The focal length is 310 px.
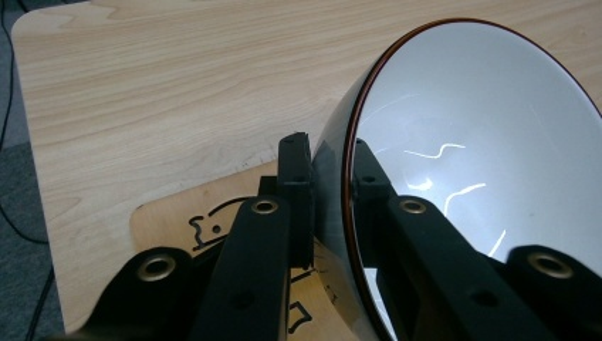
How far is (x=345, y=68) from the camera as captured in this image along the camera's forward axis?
294mm

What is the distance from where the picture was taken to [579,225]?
5.92 inches

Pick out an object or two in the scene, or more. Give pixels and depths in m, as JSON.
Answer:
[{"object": "wooden coaster", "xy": [215, 219], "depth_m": 0.222}, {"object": "bowl", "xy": [484, 176], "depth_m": 0.174}]

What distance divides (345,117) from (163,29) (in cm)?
25.5

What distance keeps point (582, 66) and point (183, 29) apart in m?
0.429

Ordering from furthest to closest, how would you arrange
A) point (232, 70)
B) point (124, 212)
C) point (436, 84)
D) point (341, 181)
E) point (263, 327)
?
point (232, 70) → point (124, 212) → point (436, 84) → point (341, 181) → point (263, 327)

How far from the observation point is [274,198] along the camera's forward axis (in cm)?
8.2

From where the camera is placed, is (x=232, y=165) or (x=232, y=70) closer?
(x=232, y=165)

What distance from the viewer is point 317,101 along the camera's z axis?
0.275 m

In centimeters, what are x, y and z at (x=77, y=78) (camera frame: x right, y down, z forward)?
(-18.2, -7.5, 25.0)

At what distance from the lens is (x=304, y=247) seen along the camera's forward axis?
8.6 cm

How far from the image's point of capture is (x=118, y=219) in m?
0.216

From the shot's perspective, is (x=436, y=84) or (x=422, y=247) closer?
(x=422, y=247)

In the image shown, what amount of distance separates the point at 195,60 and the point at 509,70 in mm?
236

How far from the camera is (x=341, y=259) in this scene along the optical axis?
83 mm

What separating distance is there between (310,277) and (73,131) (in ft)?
0.690

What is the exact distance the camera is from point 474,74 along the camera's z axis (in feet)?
0.502

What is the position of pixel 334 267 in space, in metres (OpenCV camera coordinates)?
(0.010, 0.028, 0.088)
